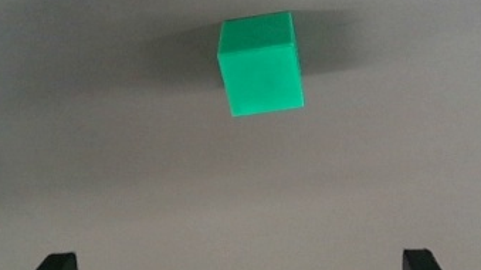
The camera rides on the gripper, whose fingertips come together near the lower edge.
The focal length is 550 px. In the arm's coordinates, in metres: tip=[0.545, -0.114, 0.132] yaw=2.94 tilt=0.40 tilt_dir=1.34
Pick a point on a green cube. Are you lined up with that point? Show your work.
Green cube: at (257, 47)
Where the gripper would land: (254, 81)
Gap right in the image ≈ 0.002 m
Gap up in the image ≈ 0.017 m
Image right, in the arm's axes = (cos(yaw), sin(yaw)) = (cos(2.94), sin(2.94)) = (-0.980, 0.200)
Image up, in the arm's axes = (-sin(yaw), cos(yaw)) = (-0.200, -0.980)
Move = gap right × image right + gap up × image up = 0.002 × (-0.980, 0.200) + 0.017 × (-0.200, -0.980) = (-0.005, -0.016) m
Goal = tip + move = (0.545, -0.114) + (-0.005, -0.016) = (0.540, -0.130) m
Length of the move = √((-0.005)² + (-0.016)²) = 0.017 m
Lined up (within 0.02 m)? 0.017 < 0.02, so yes
